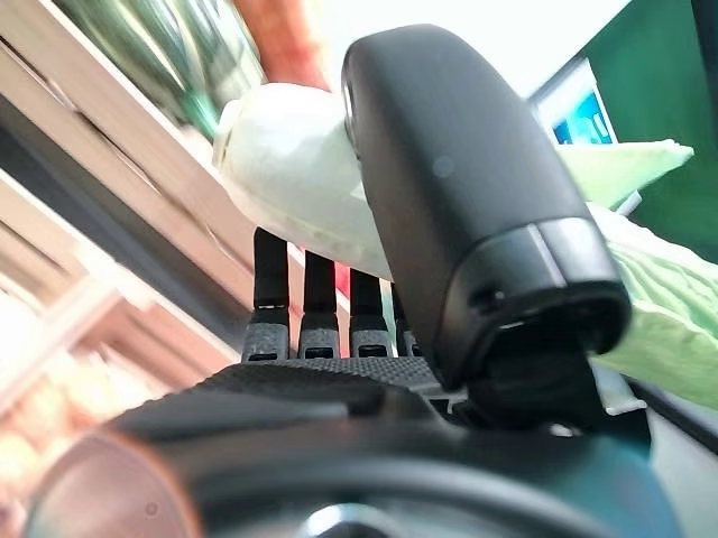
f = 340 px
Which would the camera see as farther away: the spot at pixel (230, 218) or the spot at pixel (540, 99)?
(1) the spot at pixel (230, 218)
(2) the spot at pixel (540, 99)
2
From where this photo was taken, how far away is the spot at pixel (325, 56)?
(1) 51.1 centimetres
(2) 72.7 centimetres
1
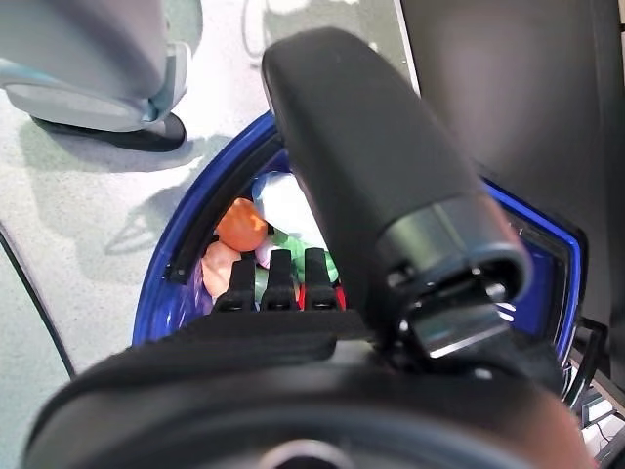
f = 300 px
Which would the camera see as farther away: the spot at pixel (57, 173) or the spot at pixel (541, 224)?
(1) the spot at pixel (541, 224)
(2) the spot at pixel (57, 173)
2
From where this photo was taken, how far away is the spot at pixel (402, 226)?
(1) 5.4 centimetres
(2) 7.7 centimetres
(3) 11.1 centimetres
1
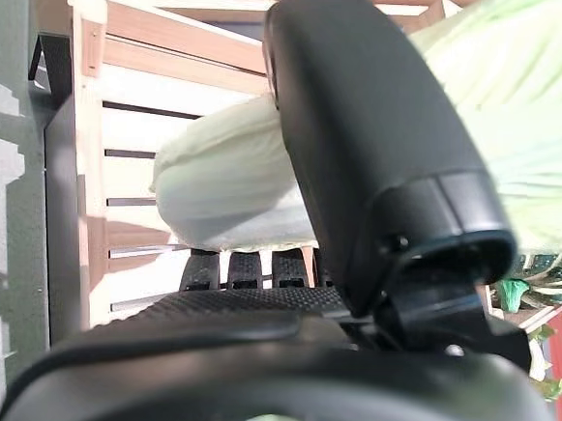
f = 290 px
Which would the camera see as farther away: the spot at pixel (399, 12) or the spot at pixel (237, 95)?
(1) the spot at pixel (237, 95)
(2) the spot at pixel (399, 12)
1
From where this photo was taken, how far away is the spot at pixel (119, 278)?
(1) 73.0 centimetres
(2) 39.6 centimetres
2
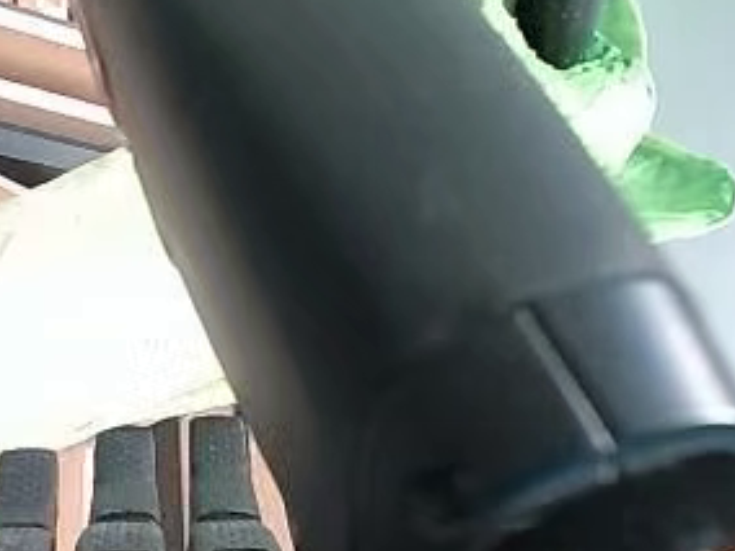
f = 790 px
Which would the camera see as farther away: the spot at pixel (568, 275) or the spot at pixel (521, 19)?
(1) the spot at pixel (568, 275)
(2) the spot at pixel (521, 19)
2
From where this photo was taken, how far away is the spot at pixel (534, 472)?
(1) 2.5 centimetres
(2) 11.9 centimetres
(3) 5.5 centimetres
3
